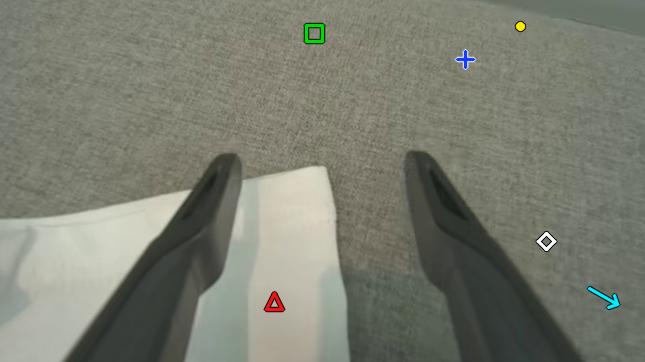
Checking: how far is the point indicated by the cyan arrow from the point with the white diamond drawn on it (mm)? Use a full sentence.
Taking depth into account, the point indicated by the cyan arrow and the point with the white diamond drawn on it are 21 mm apart.
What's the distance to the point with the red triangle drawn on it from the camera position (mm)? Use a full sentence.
Seen from the camera, the point with the red triangle drawn on it lies at a depth of 103 mm.
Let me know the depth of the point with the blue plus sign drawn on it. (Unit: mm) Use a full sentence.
The z-distance from the camera to the point with the blue plus sign drawn on it is 135 mm.
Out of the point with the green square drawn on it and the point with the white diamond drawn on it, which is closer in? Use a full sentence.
Between the point with the green square drawn on it and the point with the white diamond drawn on it, the lens is nearest to the point with the white diamond drawn on it.
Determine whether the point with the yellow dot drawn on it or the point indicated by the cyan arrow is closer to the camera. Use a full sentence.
Between the point with the yellow dot drawn on it and the point indicated by the cyan arrow, the one that comes first in depth is the point indicated by the cyan arrow.
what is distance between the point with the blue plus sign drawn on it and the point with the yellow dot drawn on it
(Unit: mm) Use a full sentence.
Measured point to point, the point with the blue plus sign drawn on it and the point with the yellow dot drawn on it are 29 mm apart.
